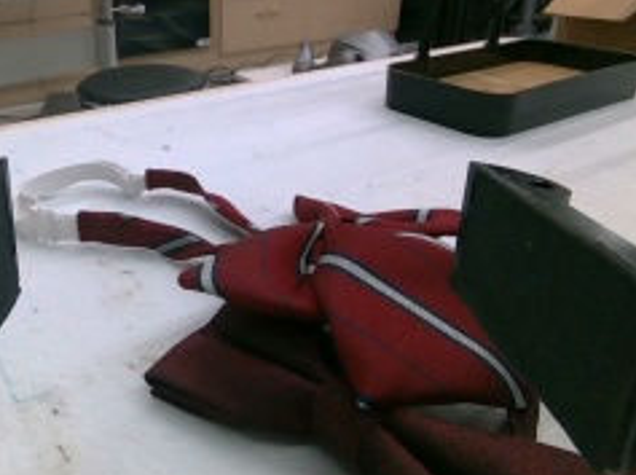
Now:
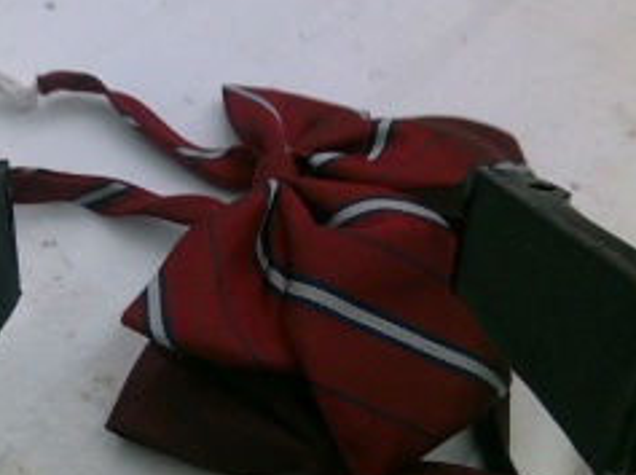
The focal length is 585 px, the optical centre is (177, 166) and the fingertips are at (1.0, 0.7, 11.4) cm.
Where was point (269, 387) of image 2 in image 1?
[292, 346]
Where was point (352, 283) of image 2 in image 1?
[377, 262]
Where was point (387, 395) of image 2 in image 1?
[395, 339]
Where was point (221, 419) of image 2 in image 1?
[247, 370]
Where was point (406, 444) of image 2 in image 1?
[408, 377]
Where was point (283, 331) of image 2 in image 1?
[312, 290]
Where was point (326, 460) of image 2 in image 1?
[335, 394]
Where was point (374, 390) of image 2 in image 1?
[384, 333]
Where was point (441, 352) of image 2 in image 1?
[448, 331]
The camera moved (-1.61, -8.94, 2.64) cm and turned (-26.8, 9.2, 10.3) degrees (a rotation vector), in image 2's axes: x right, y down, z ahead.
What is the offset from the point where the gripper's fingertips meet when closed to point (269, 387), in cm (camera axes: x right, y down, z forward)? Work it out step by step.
Match in image 1: (292, 346)
Lens distortion: small
Without the rotation = (292, 346) rotated by (26.8, -9.2, -10.3) degrees = (198, 52)
Parallax in y = 52 − 387 = -335 px
Pixels from centre = 52 − 166 = -114 px
Depth = (focal length × move down − pixels from centre × move ahead) / parallax = (585 × (-8.94) − (-114) × 2.64) / (-335) = (-5229.9 − (-300.96)) / (-335) = -4928.94 / (-335) = 14.7 cm
Right of the camera = (x − centre x) × depth / focal length = (269 − 177) × 14.7 / 585 = 2.3 cm
Down from the camera = (y − centre y) × depth / focal length = (387 − 166) × 14.7 / 585 = 5.6 cm
Offset = (right, down, depth) − fingertips = (2.3, 5.6, 14.7) − (1.0, 0.7, 11.4) = (1.3, 4.9, 3.3) cm
Would closing now pinch that exact spot? no
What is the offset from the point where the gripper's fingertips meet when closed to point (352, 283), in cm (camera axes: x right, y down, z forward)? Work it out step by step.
Match in image 1: (377, 262)
Lens distortion: small
Without the rotation = (377, 262) rotated by (26.8, -9.2, -10.3) degrees = (271, -46)
Parallax in y = -46 − 283 = -329 px
Pixels from centre = -46 − 166 = -212 px
Depth = (focal length × move down − pixels from centre × move ahead) / parallax = (585 × (-8.94) − (-212) × 2.64) / (-329) = (-5229.9 − (-559.68)) / (-329) = -4670.22 / (-329) = 14.2 cm
Right of the camera = (x − centre x) × depth / focal length = (352 − 177) × 14.2 / 585 = 4.2 cm
Down from the camera = (y − centre y) × depth / focal length = (283 − 166) × 14.2 / 585 = 2.8 cm
Offset = (right, down, depth) − fingertips = (4.2, 2.8, 14.2) − (1.0, 0.7, 11.4) = (3.2, 2.1, 2.8) cm
Would closing now pinch that exact spot? no
